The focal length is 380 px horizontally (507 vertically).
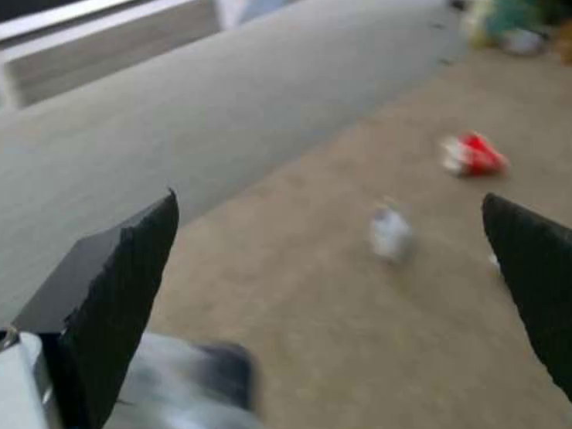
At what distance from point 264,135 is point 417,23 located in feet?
4.135

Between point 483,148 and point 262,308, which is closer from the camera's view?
point 262,308

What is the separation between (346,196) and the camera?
94.9 centimetres

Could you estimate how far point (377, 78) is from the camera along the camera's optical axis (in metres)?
1.554

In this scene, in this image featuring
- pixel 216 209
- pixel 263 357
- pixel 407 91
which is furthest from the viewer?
pixel 407 91

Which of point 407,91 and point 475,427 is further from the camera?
point 407,91

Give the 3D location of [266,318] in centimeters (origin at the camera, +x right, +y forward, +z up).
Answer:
(-3.7, 71.0, -14.9)

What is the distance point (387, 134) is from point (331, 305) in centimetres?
59.9

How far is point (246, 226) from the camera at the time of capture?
0.944 meters

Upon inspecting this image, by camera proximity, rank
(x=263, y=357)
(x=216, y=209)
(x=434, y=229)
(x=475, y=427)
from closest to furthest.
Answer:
(x=475, y=427), (x=263, y=357), (x=434, y=229), (x=216, y=209)

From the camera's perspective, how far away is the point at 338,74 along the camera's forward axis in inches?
66.93

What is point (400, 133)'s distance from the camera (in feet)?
3.753

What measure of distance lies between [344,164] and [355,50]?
1.014 metres

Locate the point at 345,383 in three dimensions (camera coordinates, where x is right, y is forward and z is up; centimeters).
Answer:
(9.3, 58.2, -19.9)

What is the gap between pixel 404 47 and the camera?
1799 mm

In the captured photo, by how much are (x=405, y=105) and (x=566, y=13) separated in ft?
2.506

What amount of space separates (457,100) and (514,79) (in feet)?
0.792

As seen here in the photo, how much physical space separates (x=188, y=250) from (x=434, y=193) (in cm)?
60.6

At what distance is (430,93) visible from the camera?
4.354ft

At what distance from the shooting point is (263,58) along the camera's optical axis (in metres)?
2.104

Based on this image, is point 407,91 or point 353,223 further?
point 407,91

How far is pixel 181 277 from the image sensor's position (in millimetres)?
849

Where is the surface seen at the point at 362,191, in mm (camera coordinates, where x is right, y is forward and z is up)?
(199, 958, 46)
